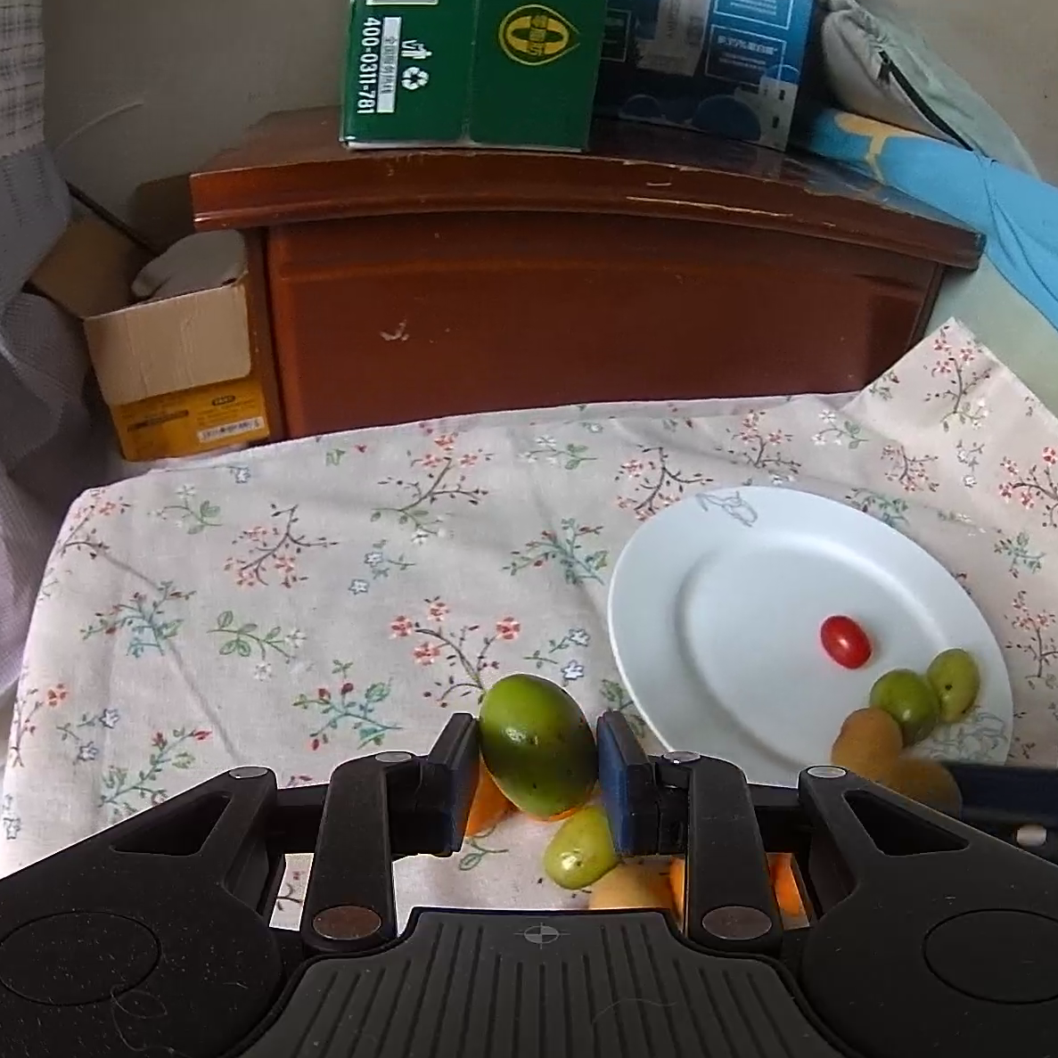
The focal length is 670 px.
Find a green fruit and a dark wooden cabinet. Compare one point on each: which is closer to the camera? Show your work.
Green fruit: pixel (536, 742), depth: about 13.9 cm
Dark wooden cabinet: pixel (587, 310), depth: about 34.7 cm
Depths: 13.9 < 34.7
Closer to the camera: green fruit
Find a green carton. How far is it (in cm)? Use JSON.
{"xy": [471, 43], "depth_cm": 22.1}
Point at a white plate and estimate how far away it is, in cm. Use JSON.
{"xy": [721, 578], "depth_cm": 31.1}
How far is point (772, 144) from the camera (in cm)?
46.5
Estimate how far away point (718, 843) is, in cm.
7.7
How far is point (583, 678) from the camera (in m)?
0.266
